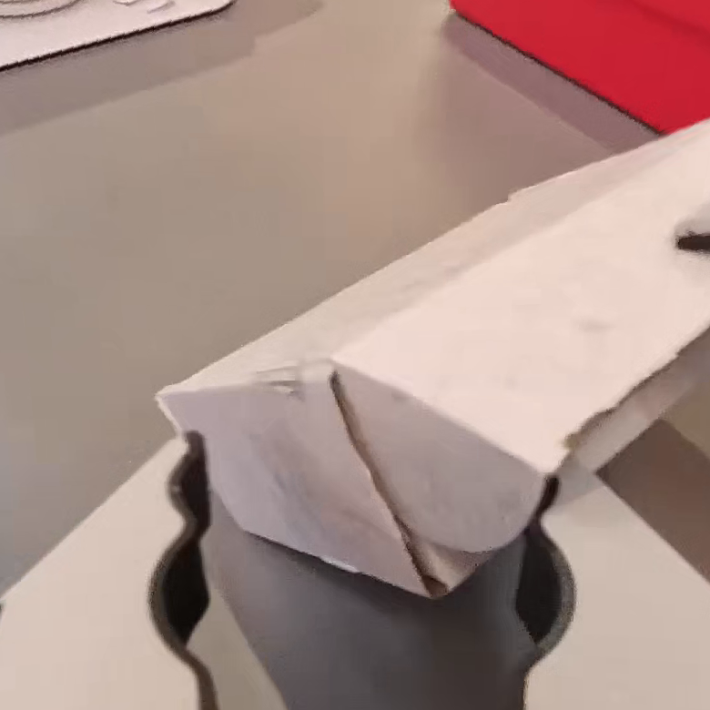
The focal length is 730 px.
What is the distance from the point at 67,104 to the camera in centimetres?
42.8

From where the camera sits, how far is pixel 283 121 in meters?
0.419

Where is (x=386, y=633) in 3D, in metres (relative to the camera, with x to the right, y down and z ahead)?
(0.009, 0.084, 0.205)

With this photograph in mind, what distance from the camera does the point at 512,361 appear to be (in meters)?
0.128

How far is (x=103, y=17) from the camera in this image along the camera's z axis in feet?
1.614

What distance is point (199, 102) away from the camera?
17.00 inches

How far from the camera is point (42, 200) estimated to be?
1.196ft

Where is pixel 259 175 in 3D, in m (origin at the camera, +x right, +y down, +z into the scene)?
(-0.045, -0.079, 0.381)

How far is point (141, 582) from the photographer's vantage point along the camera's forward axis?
91mm

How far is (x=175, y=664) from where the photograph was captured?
78mm

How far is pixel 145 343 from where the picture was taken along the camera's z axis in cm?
29.6
